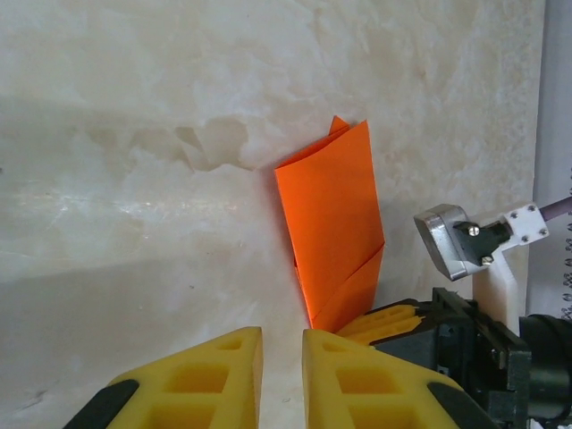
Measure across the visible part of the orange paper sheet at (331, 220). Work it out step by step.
Real span ≈ 12.8 cm
Edge pixels: (320, 140), (346, 323)
Apparent span = √((346 − 320)² + (323 − 140)²) = 185 px
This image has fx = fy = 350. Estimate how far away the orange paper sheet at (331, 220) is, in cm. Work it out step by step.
Distance from the camera = focal length × real span ÷ apparent span = 350 × 12.8 ÷ 185 = 24.2 cm
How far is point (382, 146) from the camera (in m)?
0.27
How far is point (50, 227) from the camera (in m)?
0.13
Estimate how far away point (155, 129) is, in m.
0.15
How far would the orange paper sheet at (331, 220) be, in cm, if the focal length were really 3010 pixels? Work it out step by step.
Distance from the camera = focal length × real span ÷ apparent span = 3010 × 12.8 ÷ 185 = 208.3 cm
